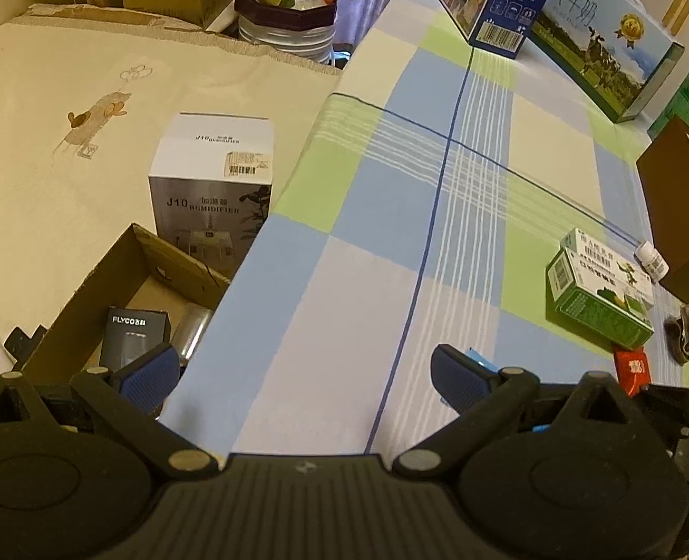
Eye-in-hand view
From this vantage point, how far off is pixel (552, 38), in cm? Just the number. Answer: 56
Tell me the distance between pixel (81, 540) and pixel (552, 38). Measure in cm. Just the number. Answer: 83
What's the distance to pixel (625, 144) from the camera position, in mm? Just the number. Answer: 510
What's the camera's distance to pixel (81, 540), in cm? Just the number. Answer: 4
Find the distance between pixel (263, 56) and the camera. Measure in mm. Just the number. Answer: 801
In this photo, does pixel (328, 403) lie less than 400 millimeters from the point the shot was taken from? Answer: Yes
